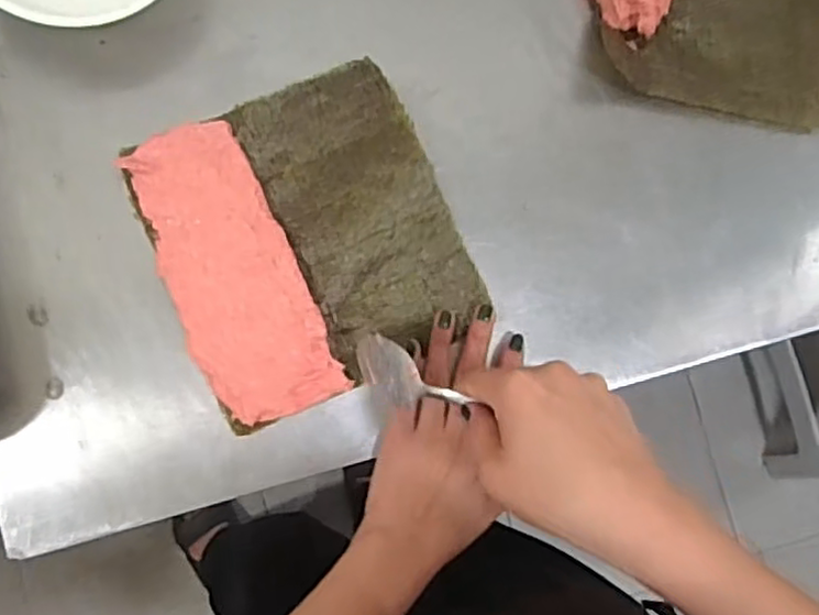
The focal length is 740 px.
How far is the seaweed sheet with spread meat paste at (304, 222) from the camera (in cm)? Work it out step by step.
Edge pixels: (231, 111), (353, 387)
Actual size ≈ 19.4 cm
Size in pixels = √((353 − 231)² + (387 − 111)²) = 302 px
Depth = focal length × actual size / size in pixels = 740 × 19.4 / 302 = 47.5 cm
